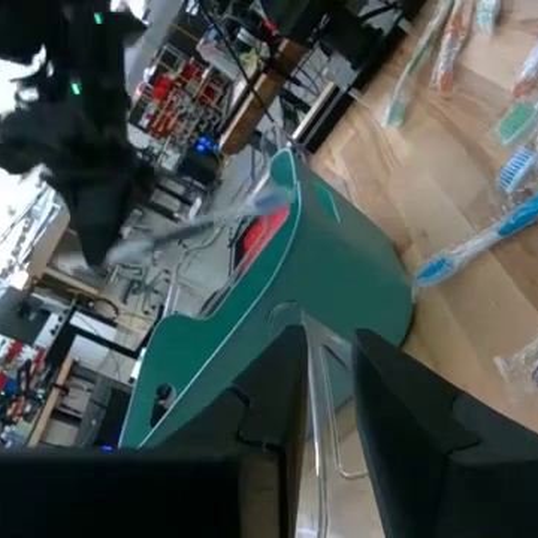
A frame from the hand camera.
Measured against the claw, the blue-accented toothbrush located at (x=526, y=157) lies right.
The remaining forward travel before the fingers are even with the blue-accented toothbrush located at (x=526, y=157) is 22.4 centimeters.
